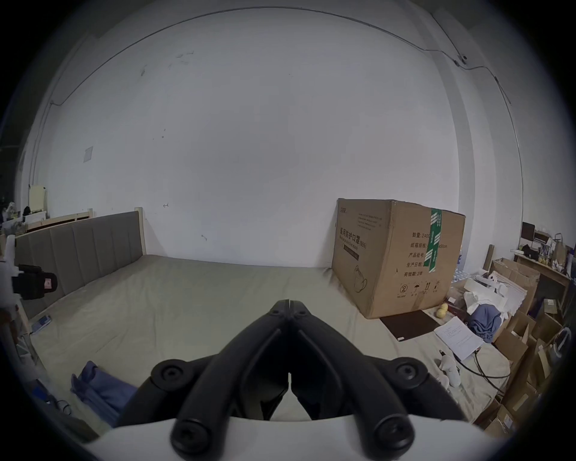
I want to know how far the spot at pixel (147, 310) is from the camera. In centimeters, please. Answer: 49.3 cm.
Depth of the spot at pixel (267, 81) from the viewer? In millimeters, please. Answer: 943 mm.
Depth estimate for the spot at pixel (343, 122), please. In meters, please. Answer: 1.031 m.
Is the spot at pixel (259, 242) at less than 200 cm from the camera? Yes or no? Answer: Yes.
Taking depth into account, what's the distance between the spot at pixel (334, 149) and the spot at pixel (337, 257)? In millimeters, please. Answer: 747 mm.
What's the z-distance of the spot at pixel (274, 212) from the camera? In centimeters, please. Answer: 112.8 cm.
